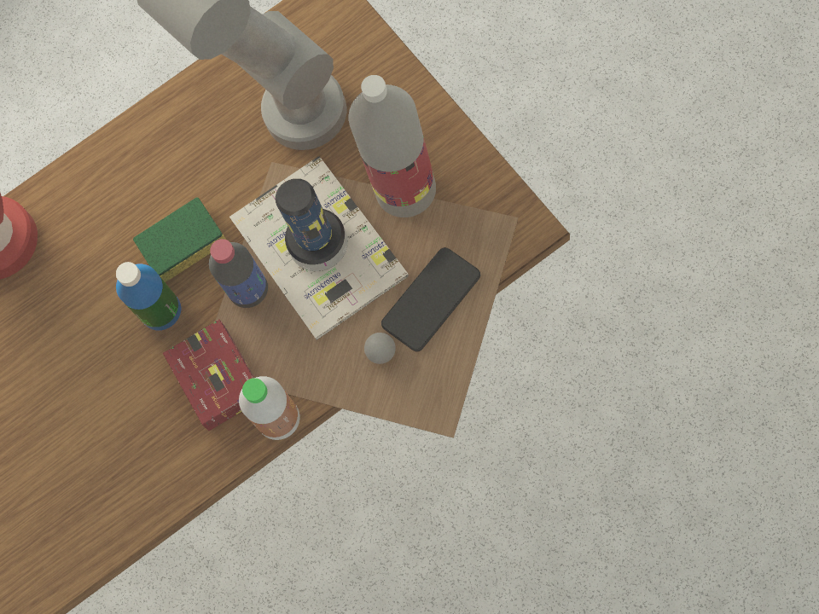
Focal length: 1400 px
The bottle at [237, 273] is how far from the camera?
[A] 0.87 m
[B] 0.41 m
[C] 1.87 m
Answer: C
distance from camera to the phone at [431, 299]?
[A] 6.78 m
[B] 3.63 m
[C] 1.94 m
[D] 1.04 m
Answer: C
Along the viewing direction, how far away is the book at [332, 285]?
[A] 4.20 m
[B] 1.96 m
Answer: B
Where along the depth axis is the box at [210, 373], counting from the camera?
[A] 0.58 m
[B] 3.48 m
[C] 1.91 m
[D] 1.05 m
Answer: C
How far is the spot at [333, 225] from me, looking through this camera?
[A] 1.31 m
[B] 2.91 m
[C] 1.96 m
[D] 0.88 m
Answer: C
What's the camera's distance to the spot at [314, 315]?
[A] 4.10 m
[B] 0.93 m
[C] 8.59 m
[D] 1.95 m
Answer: D
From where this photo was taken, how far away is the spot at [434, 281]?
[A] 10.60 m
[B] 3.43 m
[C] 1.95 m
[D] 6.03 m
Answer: C
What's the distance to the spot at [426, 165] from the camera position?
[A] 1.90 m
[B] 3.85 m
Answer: A
